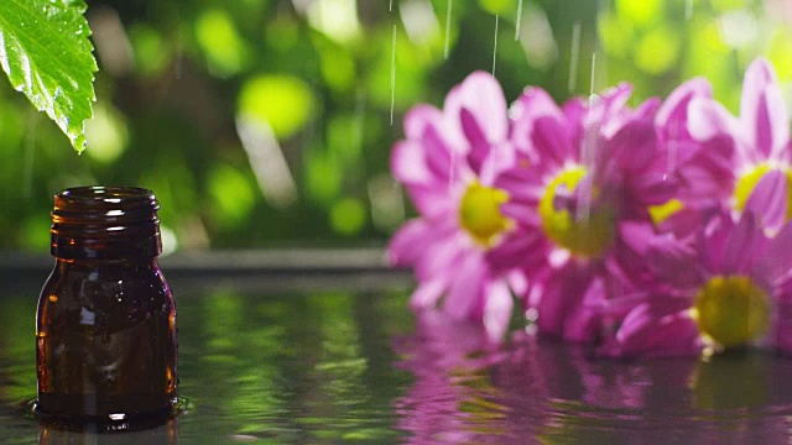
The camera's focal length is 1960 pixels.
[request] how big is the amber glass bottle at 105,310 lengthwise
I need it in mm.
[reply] 57
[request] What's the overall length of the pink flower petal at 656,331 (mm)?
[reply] 28
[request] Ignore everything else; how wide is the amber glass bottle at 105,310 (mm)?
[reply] 33
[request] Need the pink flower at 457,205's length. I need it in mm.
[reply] 73
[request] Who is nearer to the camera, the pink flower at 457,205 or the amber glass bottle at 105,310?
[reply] amber glass bottle
